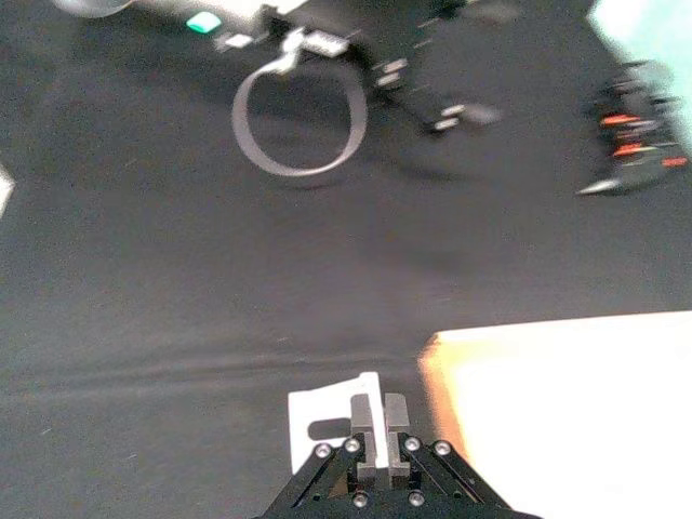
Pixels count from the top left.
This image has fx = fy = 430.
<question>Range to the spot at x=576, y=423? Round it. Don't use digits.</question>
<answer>Twenty-six centimetres</answer>
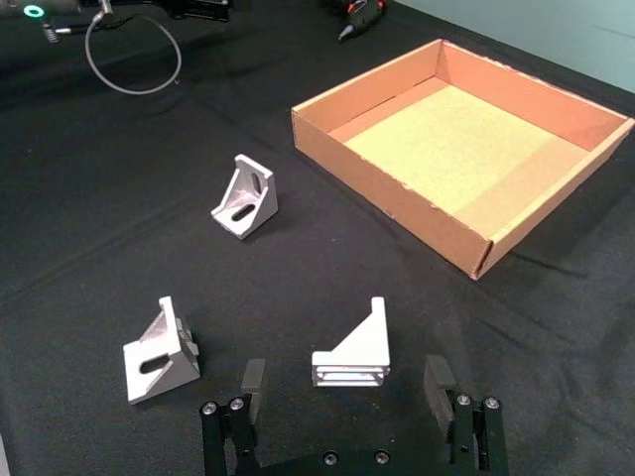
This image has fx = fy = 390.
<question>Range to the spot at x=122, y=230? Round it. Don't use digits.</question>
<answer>Thirty centimetres</answer>
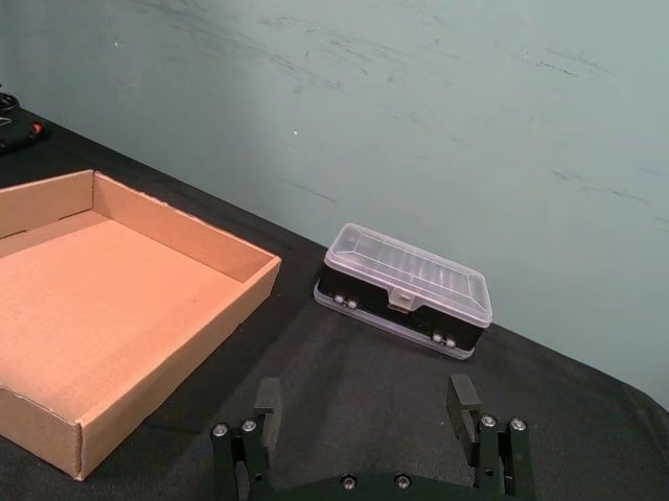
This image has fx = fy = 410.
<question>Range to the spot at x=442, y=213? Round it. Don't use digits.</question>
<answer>Sixty-nine centimetres</answer>
